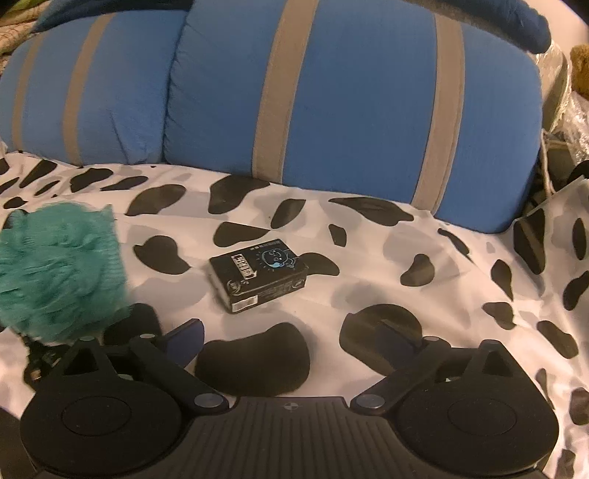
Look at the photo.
Is point (278,60) less than 20 inches from the camera? Return a boolean.
Answer:
true
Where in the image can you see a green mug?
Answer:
I can't tell, because I don't see any green mug.
Give a pixel on the black packet, and its distance along the optical axis in inches.
Answer:
(258,274), 8.8 inches
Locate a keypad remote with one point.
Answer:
I don't see the keypad remote anywhere in the frame.
